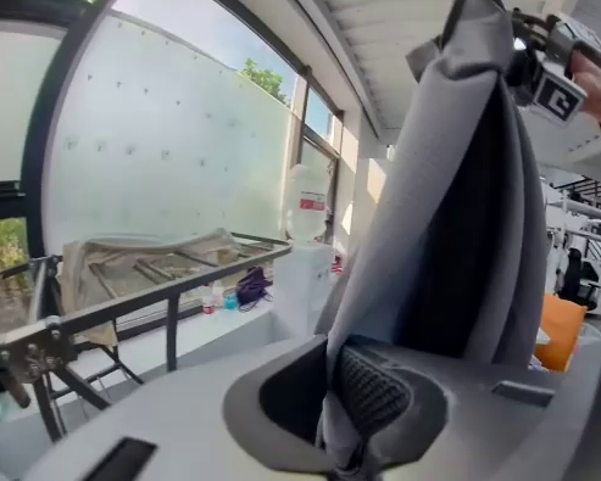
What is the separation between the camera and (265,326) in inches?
45.51

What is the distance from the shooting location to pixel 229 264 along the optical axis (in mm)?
374

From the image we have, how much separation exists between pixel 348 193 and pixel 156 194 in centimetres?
201.9

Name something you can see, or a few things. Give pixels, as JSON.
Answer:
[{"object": "cloth", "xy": [461, 180]}]

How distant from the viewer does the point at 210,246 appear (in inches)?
19.07

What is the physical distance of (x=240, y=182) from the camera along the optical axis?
1.292 metres

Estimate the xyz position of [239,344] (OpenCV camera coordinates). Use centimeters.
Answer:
(-36.7, 59.6, 98.0)

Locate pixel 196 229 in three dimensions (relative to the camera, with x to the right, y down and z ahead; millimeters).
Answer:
(-632, -69, 1076)

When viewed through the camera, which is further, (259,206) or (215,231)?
(259,206)

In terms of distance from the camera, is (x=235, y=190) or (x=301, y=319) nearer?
(x=301, y=319)

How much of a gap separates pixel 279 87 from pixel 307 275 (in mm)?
1623

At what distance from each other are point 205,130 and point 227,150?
0.634 ft

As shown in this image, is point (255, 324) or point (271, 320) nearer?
point (255, 324)

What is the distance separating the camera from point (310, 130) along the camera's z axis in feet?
5.739

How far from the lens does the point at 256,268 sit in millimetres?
1429

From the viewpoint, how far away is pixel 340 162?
232.4 centimetres

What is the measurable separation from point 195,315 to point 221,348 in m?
0.275

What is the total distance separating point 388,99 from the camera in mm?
2093
